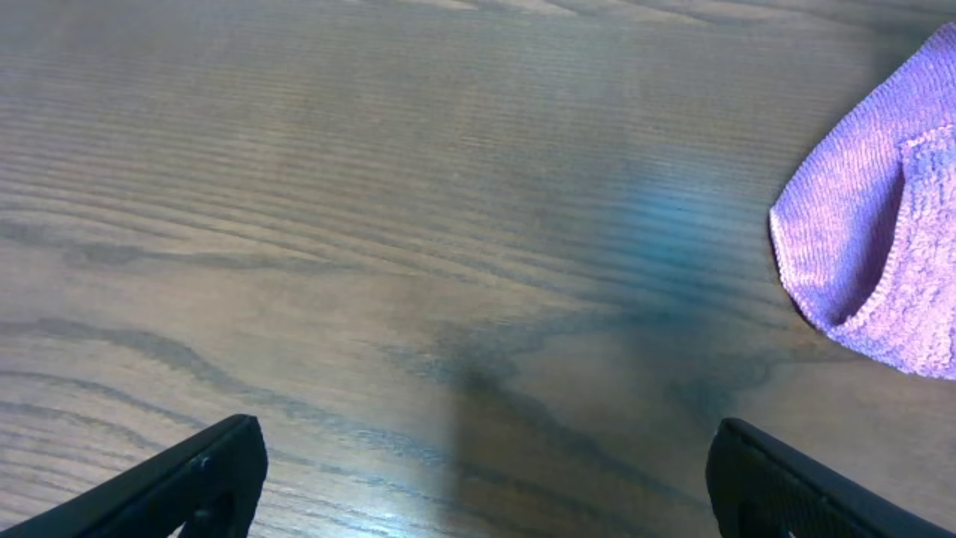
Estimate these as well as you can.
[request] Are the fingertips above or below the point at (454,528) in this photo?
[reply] above
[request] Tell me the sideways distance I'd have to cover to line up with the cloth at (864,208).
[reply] 16.8 cm right
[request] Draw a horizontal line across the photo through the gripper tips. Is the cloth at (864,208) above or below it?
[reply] above
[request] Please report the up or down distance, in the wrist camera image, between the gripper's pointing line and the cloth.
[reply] 0.4 cm up
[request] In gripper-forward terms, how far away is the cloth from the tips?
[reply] 13.1 cm
